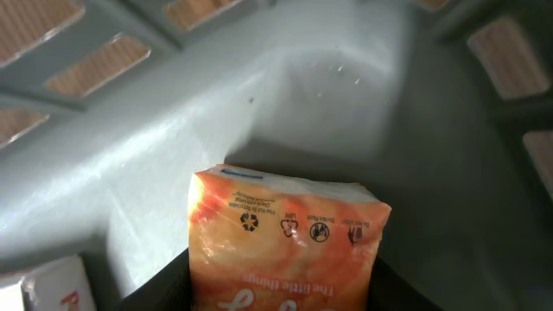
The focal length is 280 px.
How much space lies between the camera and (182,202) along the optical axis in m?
0.097

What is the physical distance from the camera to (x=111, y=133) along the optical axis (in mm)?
96

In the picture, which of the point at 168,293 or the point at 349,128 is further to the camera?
the point at 349,128

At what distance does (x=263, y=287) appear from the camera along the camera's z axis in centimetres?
6.2

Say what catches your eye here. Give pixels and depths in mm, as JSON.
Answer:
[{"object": "orange packet", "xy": [285, 242], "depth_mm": 62}]

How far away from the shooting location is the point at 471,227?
9.1 centimetres

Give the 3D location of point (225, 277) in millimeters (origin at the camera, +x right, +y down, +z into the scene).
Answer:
(-12, 27, 63)

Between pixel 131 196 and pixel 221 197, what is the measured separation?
0.172 ft

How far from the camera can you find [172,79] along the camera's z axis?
0.301 feet

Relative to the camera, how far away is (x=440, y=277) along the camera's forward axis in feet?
0.307

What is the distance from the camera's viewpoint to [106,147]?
0.319 feet

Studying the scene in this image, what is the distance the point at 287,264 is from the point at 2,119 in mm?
91

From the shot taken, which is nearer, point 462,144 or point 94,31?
point 94,31

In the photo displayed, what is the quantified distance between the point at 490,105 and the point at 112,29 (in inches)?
4.23

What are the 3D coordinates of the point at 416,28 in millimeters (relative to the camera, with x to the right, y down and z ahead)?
(42, -39, 86)

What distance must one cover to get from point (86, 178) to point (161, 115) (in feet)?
0.119

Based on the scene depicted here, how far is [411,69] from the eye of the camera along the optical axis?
0.089 m
